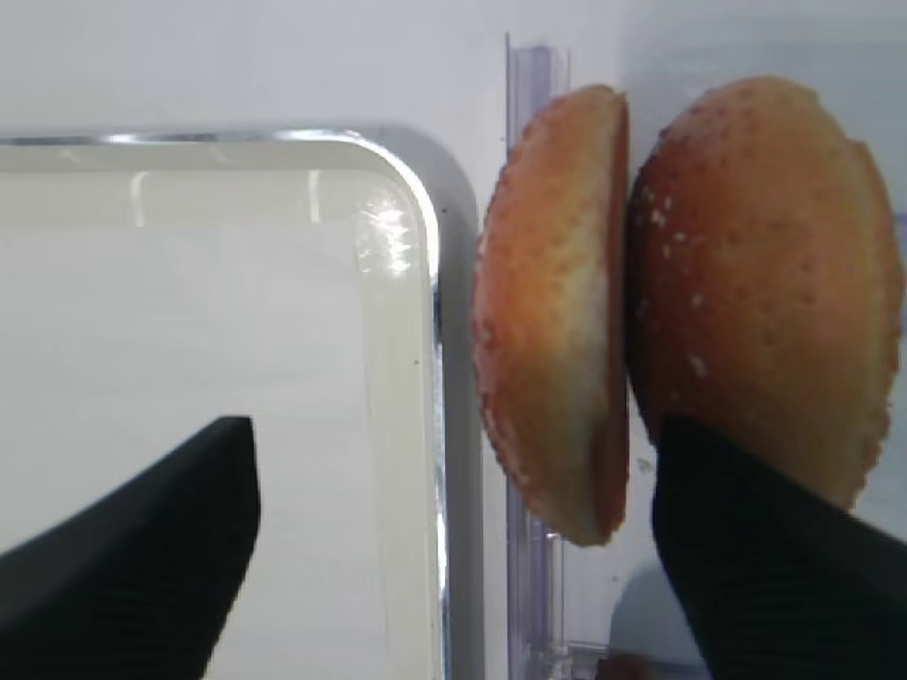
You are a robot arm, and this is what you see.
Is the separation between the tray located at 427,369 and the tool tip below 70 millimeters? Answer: no
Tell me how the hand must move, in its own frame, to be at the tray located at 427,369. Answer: 9 millimeters to the left, 28 millimeters down, 95 millimeters forward
